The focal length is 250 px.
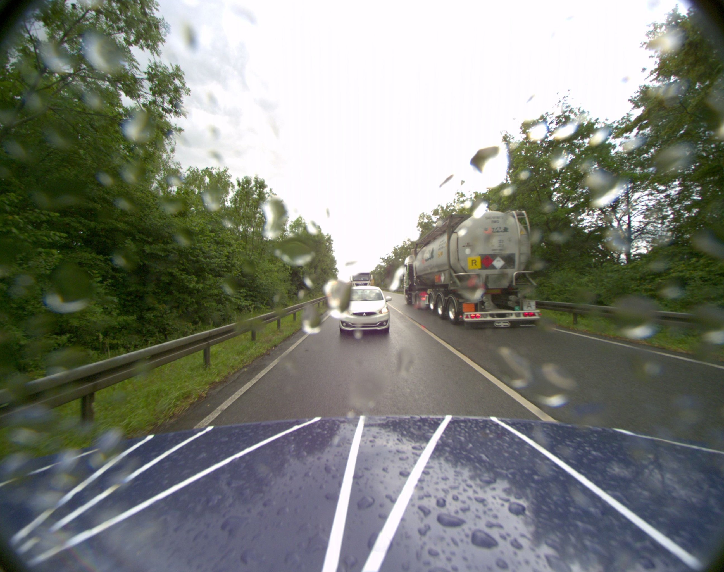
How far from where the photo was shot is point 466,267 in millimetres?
7586

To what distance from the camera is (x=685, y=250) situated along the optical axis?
31.4 feet

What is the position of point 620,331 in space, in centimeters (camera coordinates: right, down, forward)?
(796, 133, 786)

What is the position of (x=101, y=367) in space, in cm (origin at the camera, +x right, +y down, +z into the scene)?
(-621, 186, 603)

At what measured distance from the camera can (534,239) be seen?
22.6ft

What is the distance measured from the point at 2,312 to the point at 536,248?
1165 centimetres

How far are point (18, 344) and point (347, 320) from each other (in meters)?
6.23

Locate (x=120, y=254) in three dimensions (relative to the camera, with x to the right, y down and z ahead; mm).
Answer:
(-7755, -1093, 8127)

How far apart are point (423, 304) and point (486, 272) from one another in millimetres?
6869

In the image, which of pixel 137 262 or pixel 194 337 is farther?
pixel 194 337

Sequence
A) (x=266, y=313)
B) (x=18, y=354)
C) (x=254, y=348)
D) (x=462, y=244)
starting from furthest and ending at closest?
1. (x=266, y=313)
2. (x=462, y=244)
3. (x=254, y=348)
4. (x=18, y=354)

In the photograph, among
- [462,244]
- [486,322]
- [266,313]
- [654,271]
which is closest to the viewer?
[486,322]

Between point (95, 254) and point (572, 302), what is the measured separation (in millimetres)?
17708

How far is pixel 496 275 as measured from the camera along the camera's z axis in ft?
24.4

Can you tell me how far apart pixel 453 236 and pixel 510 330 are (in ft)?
11.9

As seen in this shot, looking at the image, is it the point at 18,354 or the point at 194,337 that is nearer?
the point at 18,354

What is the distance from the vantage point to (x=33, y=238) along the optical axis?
5441mm

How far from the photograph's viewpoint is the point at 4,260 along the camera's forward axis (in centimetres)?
491

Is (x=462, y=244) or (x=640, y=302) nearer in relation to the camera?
(x=462, y=244)

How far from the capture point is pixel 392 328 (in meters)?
9.39

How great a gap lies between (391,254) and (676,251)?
65.0 m

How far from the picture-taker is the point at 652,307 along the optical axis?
8.00 metres

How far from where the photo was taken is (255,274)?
1470 cm
